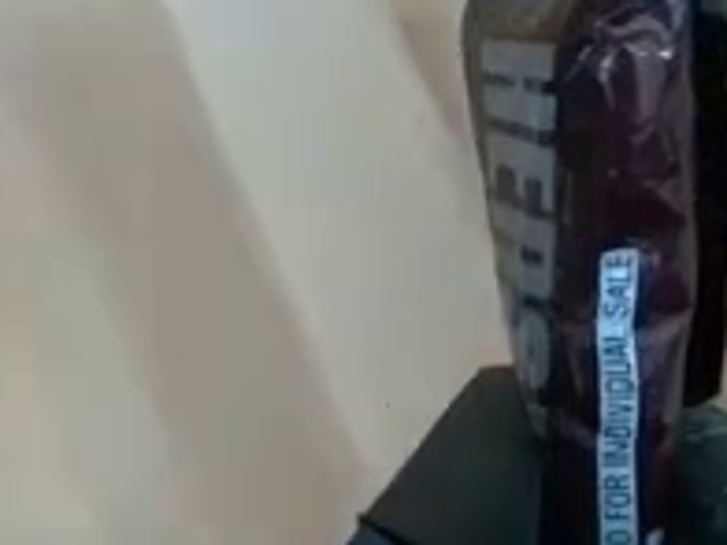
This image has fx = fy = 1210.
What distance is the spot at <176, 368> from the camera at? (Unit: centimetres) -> The spot at <176, 368> sits about 17.6 centimetres away.
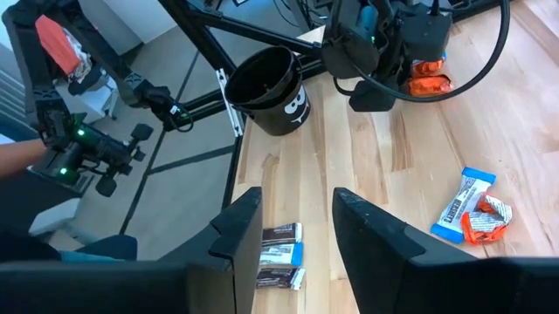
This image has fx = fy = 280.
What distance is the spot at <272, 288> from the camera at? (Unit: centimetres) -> The spot at <272, 288> sits about 39.3 centimetres away.
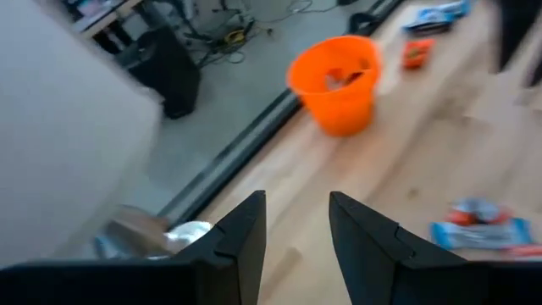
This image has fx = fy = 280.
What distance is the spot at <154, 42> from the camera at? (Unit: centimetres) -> The spot at <154, 42> sits about 215.5 centimetres away.
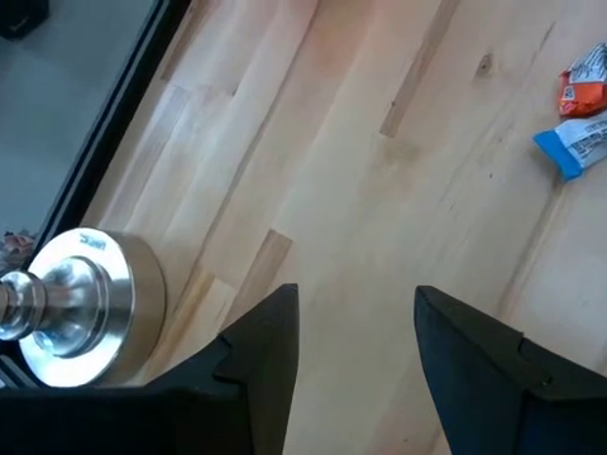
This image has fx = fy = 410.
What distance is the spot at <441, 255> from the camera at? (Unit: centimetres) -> The spot at <441, 255> sits about 25.6 centimetres away.
